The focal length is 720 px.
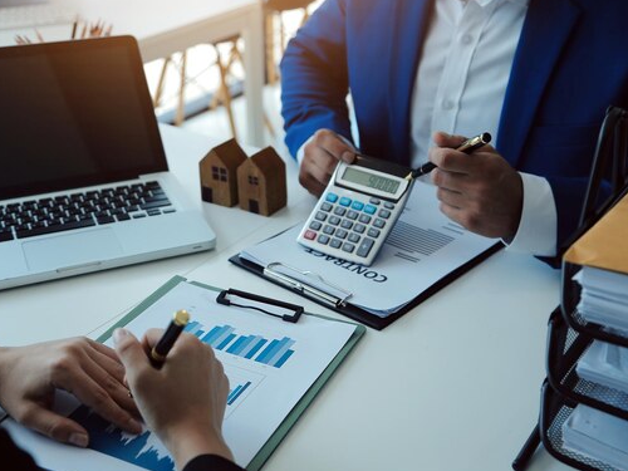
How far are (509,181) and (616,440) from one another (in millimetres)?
479

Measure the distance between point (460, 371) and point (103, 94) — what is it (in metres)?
0.71

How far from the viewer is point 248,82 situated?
2.53m

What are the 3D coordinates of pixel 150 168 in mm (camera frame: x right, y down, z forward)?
(-274, -111, 1206)

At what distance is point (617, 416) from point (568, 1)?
32.8 inches

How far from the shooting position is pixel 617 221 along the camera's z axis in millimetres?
586

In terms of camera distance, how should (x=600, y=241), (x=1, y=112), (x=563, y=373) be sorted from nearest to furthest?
(x=600, y=241) < (x=563, y=373) < (x=1, y=112)

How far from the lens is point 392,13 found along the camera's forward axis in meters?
1.38

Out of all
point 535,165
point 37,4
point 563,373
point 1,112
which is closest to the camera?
point 563,373

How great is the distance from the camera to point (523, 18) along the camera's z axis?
1301 mm

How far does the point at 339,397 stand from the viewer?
0.80 meters

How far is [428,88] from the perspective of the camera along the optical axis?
1.40m

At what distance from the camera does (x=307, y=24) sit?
1.55m

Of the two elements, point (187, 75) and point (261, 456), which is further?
point (187, 75)

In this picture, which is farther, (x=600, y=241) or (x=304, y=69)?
(x=304, y=69)

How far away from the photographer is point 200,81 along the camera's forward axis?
4141 millimetres

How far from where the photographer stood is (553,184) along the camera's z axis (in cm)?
108

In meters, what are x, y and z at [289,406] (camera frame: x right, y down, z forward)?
(-0.03, 0.18, 0.78)

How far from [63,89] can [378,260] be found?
0.56m

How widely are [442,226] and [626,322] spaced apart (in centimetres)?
58

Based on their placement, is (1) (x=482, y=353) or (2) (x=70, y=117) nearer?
(1) (x=482, y=353)

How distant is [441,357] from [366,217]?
0.27 meters

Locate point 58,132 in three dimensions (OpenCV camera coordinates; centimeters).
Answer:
(-40, -16, 114)
